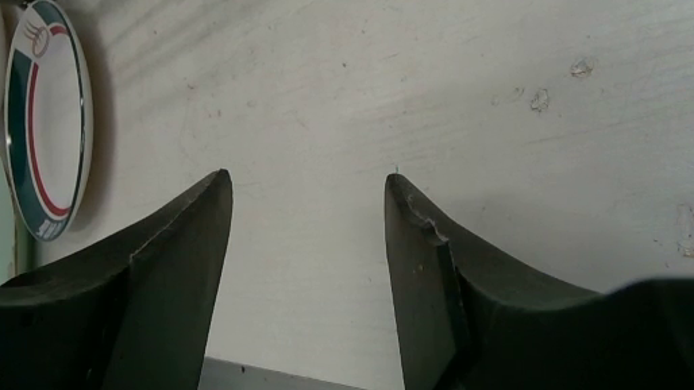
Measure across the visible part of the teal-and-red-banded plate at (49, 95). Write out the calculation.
Real size ≈ 19.5 cm
Edge pixels: (49, 0), (49, 239)
Apparent size = 239 − 0 = 239 px
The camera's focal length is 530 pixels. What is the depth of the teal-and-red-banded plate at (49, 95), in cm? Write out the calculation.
Distance = focal length × real size / apparent size = 530 × 19.5 / 239 = 43.2 cm
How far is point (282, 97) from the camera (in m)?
0.251
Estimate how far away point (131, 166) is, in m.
0.368
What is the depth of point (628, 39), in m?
0.145
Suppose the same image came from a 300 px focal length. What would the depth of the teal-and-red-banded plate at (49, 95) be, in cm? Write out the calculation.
Distance = focal length × real size / apparent size = 300 × 19.5 / 239 = 24.5 cm
